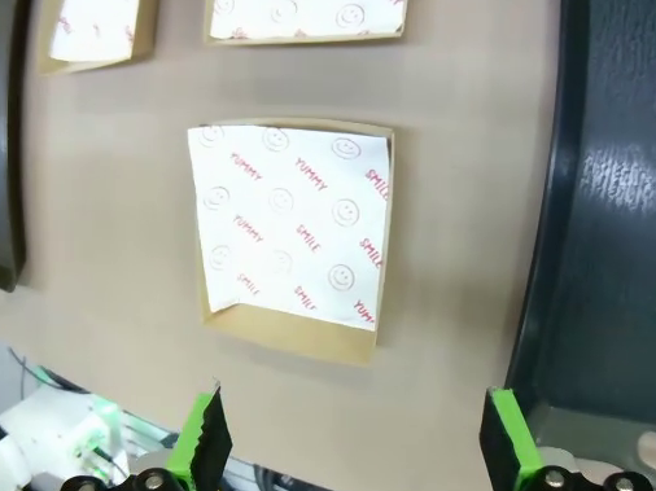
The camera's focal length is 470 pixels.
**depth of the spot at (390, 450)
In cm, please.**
31.9

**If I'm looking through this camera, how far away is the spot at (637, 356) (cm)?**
23.8

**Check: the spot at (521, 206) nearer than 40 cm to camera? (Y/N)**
Y

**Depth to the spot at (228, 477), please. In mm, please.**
597

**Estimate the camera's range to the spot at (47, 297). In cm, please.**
44.6

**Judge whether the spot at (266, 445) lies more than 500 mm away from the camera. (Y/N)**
N

